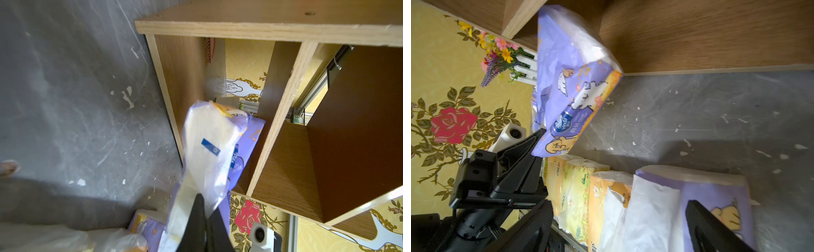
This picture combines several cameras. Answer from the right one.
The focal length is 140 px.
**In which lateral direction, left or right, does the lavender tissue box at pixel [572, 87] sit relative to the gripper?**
left

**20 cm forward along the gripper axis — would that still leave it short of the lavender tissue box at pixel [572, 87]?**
no

